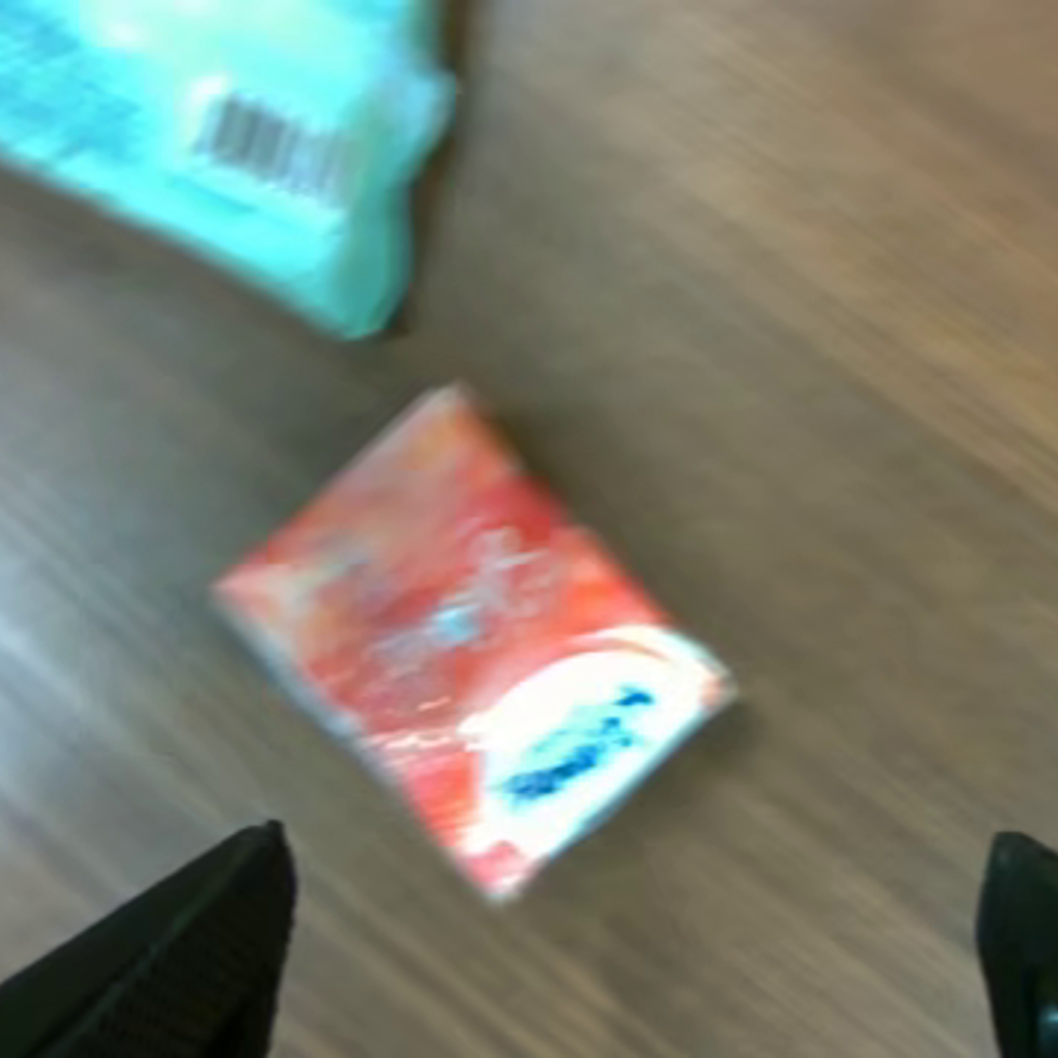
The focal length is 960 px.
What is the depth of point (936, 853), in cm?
18.0
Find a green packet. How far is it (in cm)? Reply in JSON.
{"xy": [236, 119], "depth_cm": 16.5}
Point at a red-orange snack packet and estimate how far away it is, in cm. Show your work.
Position in the image: (451, 618)
Edges: (328, 488), (619, 799)
Span in the image = √((619 - 328)² + (799 - 488)²) = 426 px
Physical span ≈ 7.0 cm
Distance = focal length × physical span / span in the image = 960 × 7.0 / 426 = 15.8 cm
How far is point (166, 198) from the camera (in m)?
0.170
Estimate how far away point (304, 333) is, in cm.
19.1
